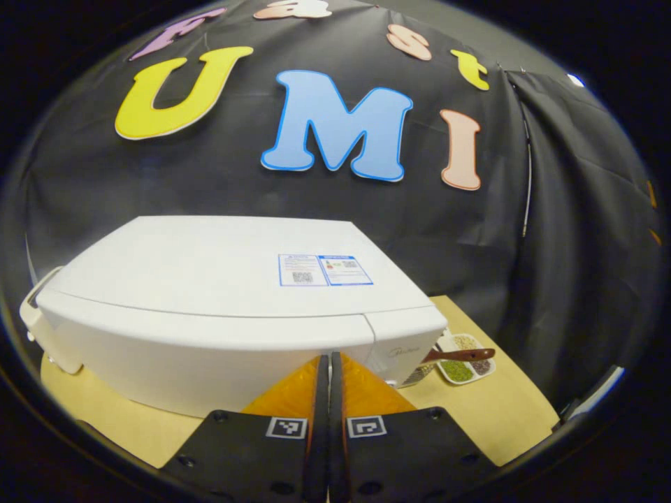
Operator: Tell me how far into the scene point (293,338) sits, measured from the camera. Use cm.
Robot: ~13.7 cm
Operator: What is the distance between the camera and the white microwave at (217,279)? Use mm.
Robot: ~178 mm
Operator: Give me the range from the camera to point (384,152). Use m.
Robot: ~0.509 m
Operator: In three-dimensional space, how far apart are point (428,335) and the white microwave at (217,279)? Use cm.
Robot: ~19.5 cm
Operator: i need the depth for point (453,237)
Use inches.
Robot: ~25.3 in
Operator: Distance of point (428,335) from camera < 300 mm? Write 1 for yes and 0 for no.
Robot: 1
